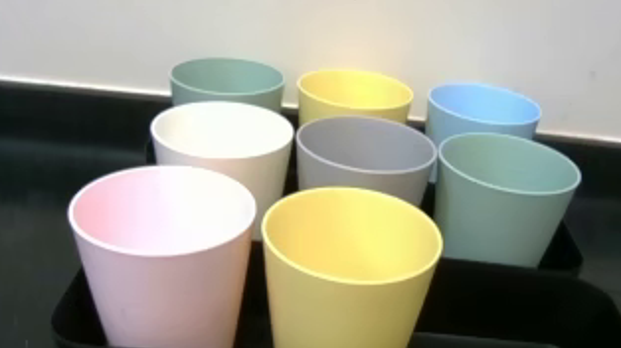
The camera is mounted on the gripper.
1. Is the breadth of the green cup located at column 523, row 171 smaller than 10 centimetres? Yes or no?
yes
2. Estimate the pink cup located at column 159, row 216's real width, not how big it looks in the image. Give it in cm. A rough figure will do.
7 centimetres
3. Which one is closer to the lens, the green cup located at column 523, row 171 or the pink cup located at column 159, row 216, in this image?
the pink cup
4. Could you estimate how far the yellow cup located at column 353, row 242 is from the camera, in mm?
311 millimetres
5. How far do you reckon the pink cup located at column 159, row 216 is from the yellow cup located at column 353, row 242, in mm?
93 millimetres
